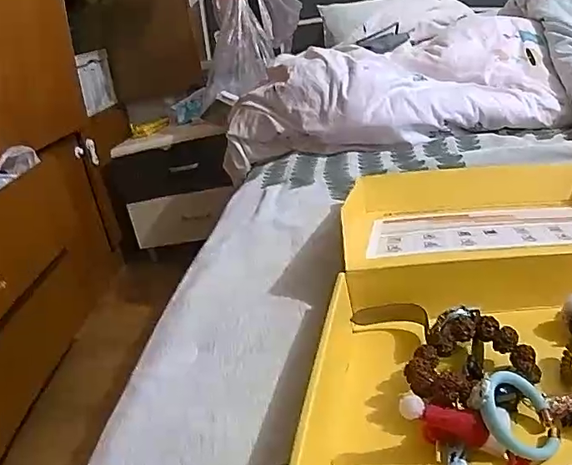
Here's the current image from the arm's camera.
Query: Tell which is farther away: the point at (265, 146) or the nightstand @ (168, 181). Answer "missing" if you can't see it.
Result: The nightstand @ (168, 181) is the farther one.
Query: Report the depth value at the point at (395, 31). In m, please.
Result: 1.25 metres from the camera.
